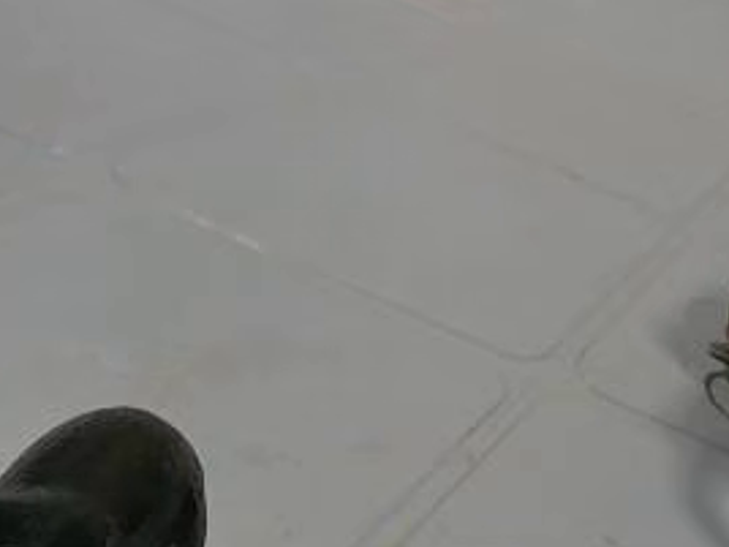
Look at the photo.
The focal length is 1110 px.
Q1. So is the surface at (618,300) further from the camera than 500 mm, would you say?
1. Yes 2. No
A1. 2.

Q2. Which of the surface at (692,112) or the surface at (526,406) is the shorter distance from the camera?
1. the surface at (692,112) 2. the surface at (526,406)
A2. 2.

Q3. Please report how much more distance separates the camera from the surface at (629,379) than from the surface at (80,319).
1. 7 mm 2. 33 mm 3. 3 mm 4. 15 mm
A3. 2.

